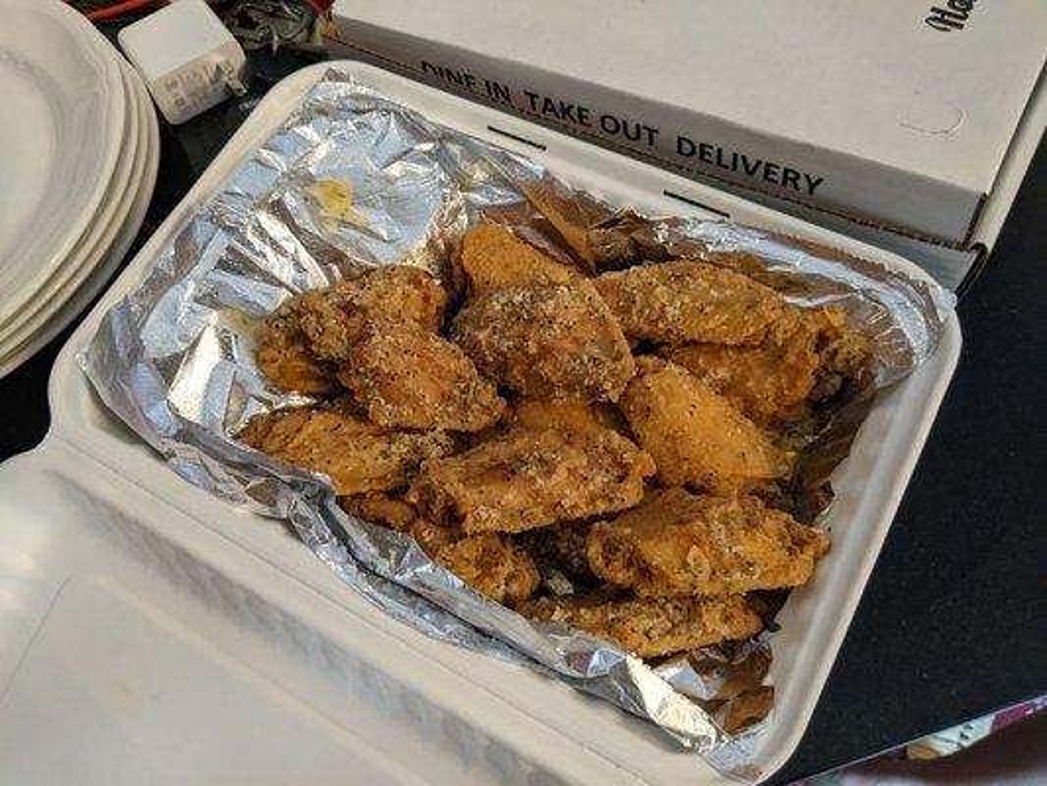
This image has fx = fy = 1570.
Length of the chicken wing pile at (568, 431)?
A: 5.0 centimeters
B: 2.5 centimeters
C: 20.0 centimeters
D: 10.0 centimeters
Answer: C
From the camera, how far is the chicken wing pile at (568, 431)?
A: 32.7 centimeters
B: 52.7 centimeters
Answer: B
